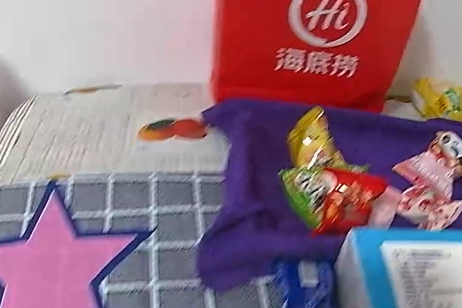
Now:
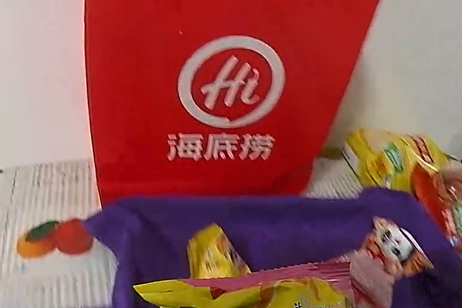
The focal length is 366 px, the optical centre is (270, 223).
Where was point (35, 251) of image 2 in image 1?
[156, 136]
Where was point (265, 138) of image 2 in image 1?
[351, 59]
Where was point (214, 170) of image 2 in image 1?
[310, 82]
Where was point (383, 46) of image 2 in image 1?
[441, 10]
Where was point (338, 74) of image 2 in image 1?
[405, 14]
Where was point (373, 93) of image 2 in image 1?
[434, 51]
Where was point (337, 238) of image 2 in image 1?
[406, 149]
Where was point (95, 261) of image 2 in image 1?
[209, 145]
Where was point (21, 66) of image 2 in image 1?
[150, 0]
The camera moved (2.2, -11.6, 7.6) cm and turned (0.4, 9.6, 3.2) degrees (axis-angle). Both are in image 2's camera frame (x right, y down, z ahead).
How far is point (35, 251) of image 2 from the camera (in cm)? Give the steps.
Match in image 1: (156, 136)
Lens distortion: too large to triangulate
Depth ≈ 29.9 cm
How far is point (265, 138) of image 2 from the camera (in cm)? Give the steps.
Match in image 1: (351, 59)
Lens distortion: too large to triangulate
Depth ≈ 32.6 cm
